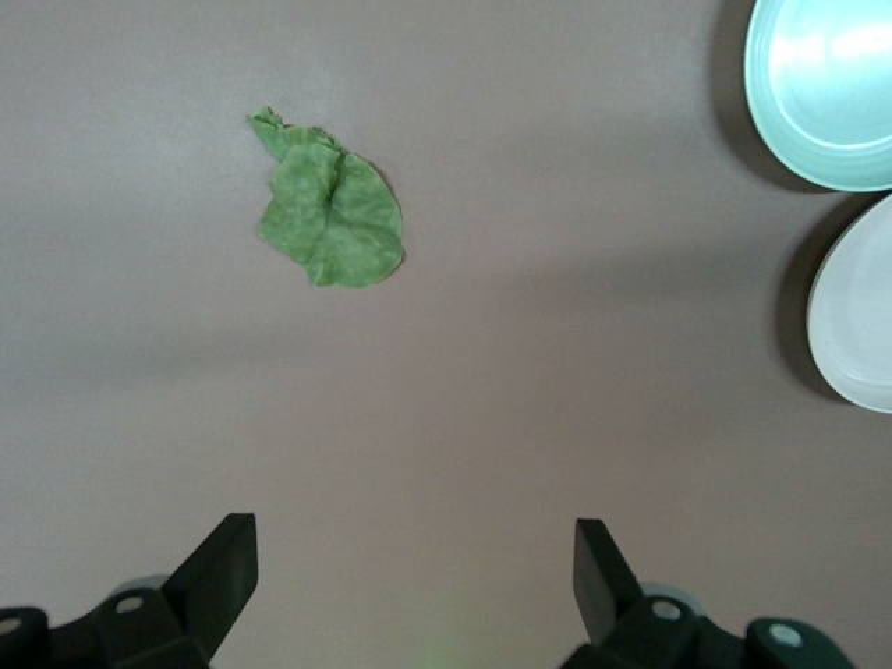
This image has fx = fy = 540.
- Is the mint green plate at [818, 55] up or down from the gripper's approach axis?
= up
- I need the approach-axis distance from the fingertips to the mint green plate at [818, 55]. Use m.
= 0.229
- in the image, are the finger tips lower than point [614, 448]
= yes
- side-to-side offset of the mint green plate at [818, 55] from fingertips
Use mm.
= 264 to the right
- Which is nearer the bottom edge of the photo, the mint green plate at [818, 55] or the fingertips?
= the fingertips
